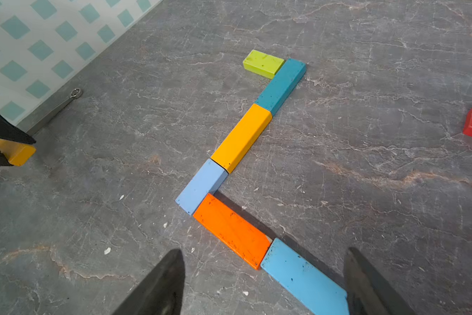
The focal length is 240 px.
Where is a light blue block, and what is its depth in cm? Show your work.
Pixel: (305, 285)
Endpoints: (300, 301), (324, 274)
Size in the image = sqrt((324 - 300)^2 + (301 - 274)^2) = 36 px
Real size ≈ 3.0 cm
Distance from the camera = focal length * real size / size in the image = 240 * 3.0 / 36 = 20.0 cm
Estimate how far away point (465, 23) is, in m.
0.339
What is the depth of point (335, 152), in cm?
28.2
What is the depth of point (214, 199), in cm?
26.8
